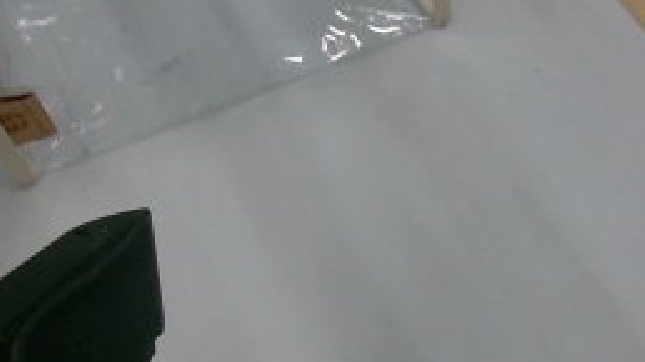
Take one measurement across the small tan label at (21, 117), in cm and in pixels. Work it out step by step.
Physical size ≈ 1.9 cm
Opposite edges: (6, 128), (41, 104)
Apparent size = sqrt((41 - 6)^2 + (128 - 104)^2) = 42 px
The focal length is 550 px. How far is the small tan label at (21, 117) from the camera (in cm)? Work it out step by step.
Depth = focal length * physical size / apparent size = 550 * 1.9 / 42 = 24.9 cm
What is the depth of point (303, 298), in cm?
25.5
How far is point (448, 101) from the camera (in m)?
0.31
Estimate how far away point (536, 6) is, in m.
0.35
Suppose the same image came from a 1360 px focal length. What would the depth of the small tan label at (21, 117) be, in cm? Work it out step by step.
Depth = focal length * physical size / apparent size = 1360 * 1.9 / 42 = 61.5 cm
